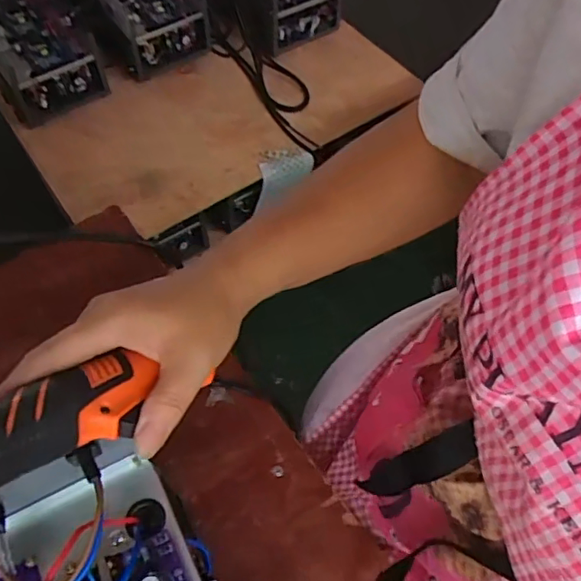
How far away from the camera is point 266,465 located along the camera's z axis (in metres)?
0.507

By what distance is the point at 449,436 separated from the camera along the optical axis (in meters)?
0.329

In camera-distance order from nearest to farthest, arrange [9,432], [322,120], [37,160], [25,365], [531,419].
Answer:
1. [531,419]
2. [9,432]
3. [25,365]
4. [37,160]
5. [322,120]

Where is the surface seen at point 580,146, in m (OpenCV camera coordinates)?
(0.113, -0.056, 0.218)

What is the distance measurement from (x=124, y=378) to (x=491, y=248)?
0.669ft

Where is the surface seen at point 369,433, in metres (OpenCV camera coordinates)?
(0.069, 0.125, 0.479)

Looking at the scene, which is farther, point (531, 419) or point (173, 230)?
point (173, 230)

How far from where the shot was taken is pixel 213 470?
502 millimetres

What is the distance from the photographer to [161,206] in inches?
50.84

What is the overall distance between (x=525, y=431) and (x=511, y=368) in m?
0.034

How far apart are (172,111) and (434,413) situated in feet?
3.910

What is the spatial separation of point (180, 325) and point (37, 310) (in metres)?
0.327

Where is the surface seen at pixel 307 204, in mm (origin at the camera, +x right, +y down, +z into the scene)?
(11, -57, 368)

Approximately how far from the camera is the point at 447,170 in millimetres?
391

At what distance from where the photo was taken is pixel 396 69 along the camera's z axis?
152.7 centimetres

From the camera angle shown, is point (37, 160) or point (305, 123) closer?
point (37, 160)

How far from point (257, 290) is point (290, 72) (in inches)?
48.89

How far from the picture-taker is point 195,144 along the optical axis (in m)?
1.338

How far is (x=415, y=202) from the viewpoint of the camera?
0.397m

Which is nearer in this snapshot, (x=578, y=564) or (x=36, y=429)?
(x=578, y=564)

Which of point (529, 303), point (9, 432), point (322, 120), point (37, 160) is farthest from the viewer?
point (322, 120)

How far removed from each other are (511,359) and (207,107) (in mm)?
1306

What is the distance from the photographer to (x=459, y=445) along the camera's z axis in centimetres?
32.6
